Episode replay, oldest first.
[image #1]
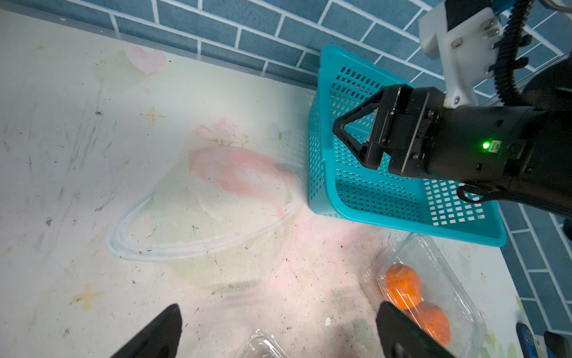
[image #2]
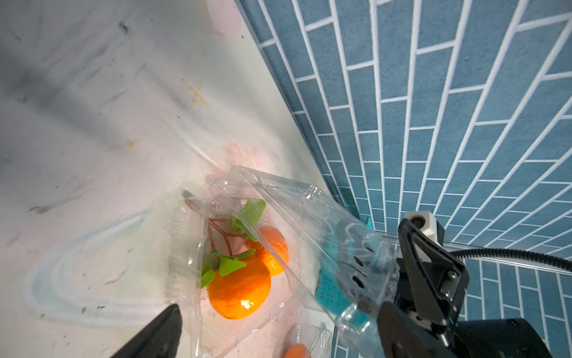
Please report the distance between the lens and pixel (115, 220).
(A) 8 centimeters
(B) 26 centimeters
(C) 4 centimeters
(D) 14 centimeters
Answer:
D
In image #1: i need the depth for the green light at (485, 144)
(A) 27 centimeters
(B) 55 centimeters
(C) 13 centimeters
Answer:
C
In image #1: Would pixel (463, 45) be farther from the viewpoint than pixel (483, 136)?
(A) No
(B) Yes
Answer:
B
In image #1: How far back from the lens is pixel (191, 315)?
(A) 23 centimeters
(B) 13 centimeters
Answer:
A
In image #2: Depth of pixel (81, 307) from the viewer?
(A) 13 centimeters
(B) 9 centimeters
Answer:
A
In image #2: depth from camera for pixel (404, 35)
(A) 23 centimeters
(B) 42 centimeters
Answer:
A
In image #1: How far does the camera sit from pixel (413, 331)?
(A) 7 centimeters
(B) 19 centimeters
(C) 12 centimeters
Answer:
A
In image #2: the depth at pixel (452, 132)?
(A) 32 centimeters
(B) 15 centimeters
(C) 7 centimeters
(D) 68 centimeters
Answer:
A
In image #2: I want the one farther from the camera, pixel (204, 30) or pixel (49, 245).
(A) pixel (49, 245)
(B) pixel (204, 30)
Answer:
B
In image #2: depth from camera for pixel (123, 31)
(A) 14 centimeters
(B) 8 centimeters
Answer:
A
